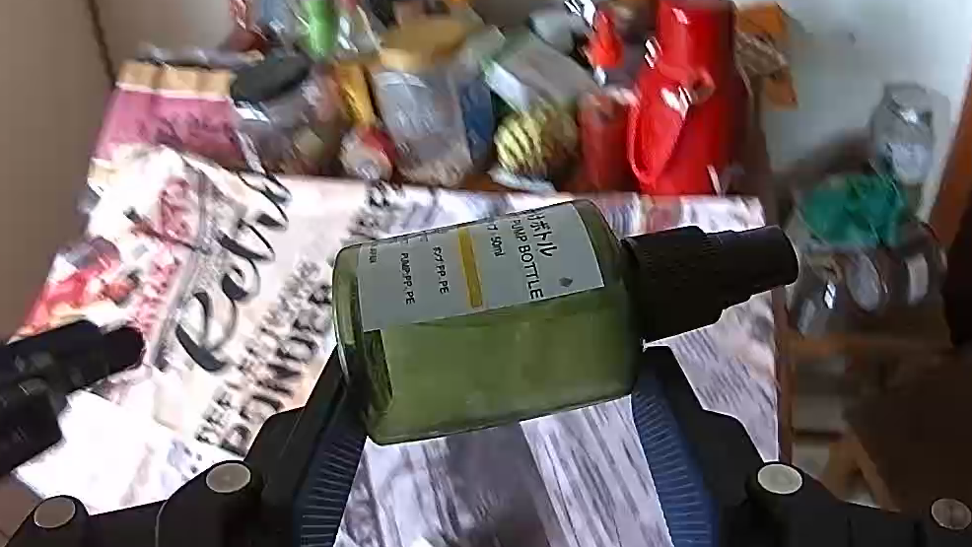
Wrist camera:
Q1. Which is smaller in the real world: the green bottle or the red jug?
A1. The green bottle.

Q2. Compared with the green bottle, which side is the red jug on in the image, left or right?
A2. Right.

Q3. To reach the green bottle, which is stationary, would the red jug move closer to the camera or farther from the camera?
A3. Closer.

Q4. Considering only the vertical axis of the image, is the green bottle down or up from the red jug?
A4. Down.

